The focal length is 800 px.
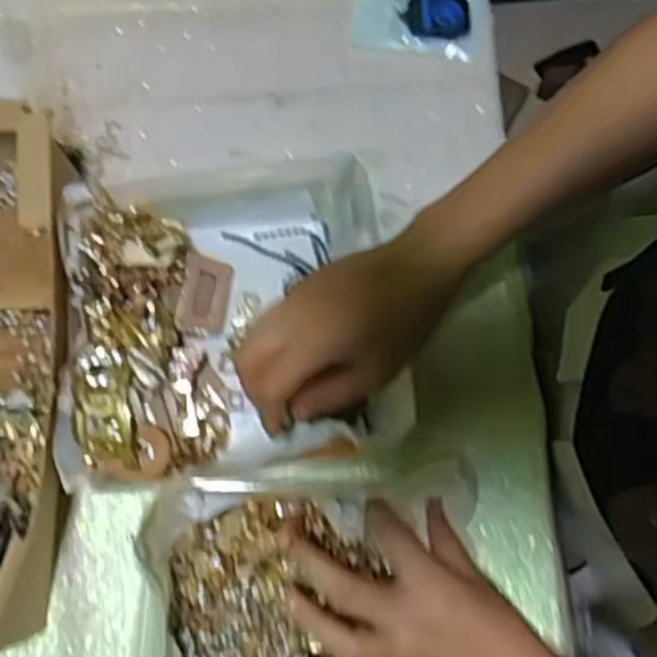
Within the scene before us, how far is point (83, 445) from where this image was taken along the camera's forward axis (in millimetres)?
469

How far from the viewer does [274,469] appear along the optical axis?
0.503 meters

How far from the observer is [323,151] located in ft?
1.942

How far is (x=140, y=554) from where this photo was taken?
0.435m

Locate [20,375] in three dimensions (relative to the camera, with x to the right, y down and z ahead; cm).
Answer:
(-21.3, 3.3, 54.8)

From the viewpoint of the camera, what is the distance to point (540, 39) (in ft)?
4.496

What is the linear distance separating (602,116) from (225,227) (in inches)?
10.66

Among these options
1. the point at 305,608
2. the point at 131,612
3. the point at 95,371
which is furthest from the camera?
the point at 131,612

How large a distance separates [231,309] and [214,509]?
0.460 ft

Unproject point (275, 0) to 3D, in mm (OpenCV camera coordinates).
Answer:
(-41, -257, 613)

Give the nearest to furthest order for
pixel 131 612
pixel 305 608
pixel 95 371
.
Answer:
1. pixel 305 608
2. pixel 95 371
3. pixel 131 612

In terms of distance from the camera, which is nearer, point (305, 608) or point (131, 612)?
point (305, 608)

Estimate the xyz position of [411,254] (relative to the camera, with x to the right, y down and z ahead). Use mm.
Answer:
(44, -40, 425)

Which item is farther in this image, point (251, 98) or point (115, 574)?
point (251, 98)

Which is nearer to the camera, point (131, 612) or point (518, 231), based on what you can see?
point (518, 231)

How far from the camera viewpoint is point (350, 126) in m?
0.594

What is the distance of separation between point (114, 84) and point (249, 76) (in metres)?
0.102

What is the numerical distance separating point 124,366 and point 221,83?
247 millimetres

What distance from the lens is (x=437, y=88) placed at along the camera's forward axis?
23.66 inches

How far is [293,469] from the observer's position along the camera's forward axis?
0.505m

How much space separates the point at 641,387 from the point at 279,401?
18.3cm

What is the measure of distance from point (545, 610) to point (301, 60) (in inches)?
16.77

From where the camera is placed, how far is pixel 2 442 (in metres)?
0.501
